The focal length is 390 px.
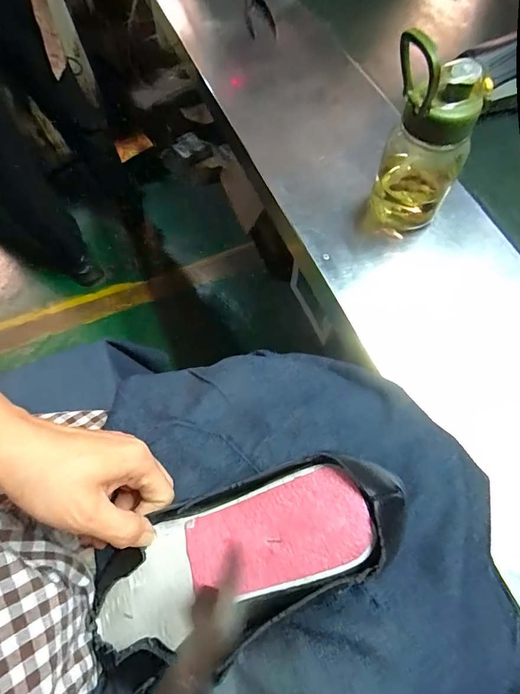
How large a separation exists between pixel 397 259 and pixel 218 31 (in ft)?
4.441

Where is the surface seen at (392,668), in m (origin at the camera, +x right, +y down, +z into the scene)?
(0.085, 0.208, 0.250)

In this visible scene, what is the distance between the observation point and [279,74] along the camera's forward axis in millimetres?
1563

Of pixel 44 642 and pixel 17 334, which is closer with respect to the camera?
pixel 44 642

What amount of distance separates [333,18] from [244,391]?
128.6 cm

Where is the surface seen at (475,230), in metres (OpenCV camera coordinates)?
(0.284, -0.154, 0.509)

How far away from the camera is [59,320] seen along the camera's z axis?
128.7 cm

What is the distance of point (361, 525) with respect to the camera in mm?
206

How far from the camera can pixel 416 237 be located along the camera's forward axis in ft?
1.644

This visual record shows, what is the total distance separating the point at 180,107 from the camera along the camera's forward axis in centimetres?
146.0

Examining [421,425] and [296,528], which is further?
[421,425]

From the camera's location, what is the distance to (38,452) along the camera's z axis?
0.782ft

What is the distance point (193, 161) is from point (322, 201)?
1181mm

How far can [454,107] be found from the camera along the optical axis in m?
0.373

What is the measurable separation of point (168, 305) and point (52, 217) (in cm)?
68.5

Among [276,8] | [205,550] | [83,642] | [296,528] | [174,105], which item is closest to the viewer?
[296,528]

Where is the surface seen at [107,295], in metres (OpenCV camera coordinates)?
(-0.517, -0.175, 1.308)

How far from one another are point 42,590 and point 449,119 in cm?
51.2

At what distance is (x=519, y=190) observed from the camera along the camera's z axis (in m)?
0.688

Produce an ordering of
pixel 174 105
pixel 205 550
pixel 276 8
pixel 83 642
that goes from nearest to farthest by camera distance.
pixel 205 550, pixel 83 642, pixel 276 8, pixel 174 105

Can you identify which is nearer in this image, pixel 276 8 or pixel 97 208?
pixel 276 8

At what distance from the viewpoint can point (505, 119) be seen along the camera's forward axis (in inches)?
24.92

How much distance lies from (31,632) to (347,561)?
197 mm
